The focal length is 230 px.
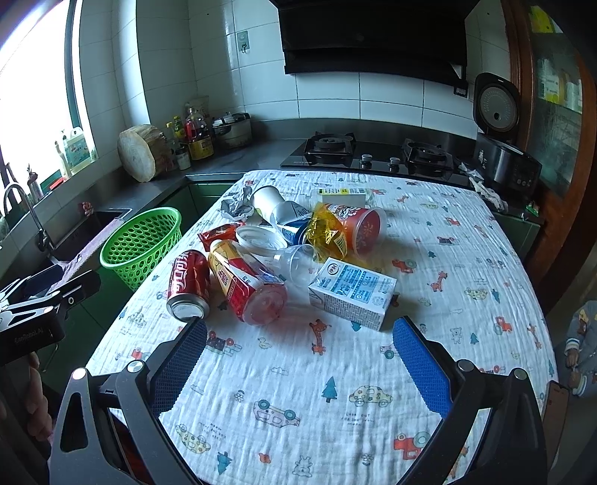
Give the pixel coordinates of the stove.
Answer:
(373, 157)

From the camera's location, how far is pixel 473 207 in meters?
0.50

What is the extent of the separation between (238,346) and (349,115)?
3.815ft

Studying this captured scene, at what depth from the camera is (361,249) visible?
1.210ft

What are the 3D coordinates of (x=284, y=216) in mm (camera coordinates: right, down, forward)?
(-24, -70, 420)

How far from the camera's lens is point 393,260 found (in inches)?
14.88

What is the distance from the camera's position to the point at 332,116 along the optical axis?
3.406 ft

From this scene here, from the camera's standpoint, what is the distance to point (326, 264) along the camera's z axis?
1.071 ft

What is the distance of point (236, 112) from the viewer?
1.15 metres

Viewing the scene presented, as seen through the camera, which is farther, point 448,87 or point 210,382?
point 448,87

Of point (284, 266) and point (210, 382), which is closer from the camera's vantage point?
point (210, 382)

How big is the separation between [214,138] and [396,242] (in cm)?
108.6

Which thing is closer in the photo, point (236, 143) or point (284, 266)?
point (284, 266)

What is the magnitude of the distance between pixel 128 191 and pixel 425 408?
4.343 feet

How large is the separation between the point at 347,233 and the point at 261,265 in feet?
0.47

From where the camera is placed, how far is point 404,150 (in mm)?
878

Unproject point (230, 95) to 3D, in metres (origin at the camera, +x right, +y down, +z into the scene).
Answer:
(-0.400, -0.935, 1.079)

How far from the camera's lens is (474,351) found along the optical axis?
0.742 feet
